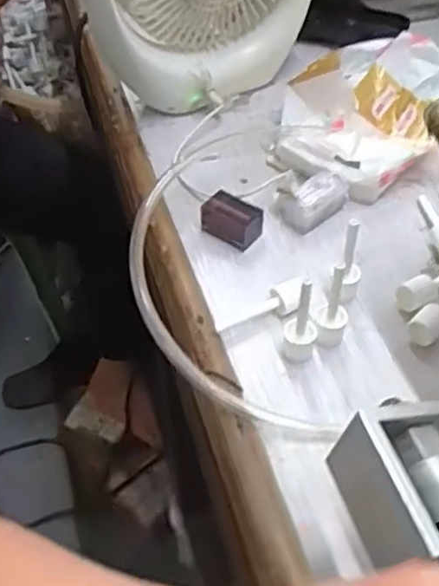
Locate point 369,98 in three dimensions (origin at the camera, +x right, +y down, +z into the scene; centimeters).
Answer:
(11.8, -15.3, 52.3)

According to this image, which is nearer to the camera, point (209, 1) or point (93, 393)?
point (209, 1)

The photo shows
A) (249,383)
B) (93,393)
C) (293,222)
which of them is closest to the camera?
(249,383)

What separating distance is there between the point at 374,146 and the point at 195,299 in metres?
0.178

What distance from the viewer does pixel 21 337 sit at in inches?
52.70

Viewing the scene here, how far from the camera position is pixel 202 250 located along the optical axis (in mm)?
486

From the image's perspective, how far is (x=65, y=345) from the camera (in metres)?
1.200

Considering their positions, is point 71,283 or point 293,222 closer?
point 293,222

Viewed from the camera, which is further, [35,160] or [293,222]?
[35,160]

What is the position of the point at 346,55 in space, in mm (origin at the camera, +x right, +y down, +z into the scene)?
(101, -188, 523)

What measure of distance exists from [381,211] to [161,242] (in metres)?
0.168

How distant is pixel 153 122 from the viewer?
0.577 metres

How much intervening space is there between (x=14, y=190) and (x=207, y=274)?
0.540m

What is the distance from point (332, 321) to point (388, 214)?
0.133 meters

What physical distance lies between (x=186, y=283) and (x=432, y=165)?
22.7 cm

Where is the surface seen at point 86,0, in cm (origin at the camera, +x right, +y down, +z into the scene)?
(-13.1, -28.8, 65.1)

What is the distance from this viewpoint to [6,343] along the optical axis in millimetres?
1348

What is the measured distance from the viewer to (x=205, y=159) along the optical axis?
0.539 meters

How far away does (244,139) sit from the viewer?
1.776 feet

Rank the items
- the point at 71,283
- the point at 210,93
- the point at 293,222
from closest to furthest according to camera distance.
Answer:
1. the point at 293,222
2. the point at 210,93
3. the point at 71,283

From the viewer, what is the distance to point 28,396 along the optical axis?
1.227 meters

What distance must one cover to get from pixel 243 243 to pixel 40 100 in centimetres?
53.6

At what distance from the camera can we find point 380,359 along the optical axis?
1.391 ft
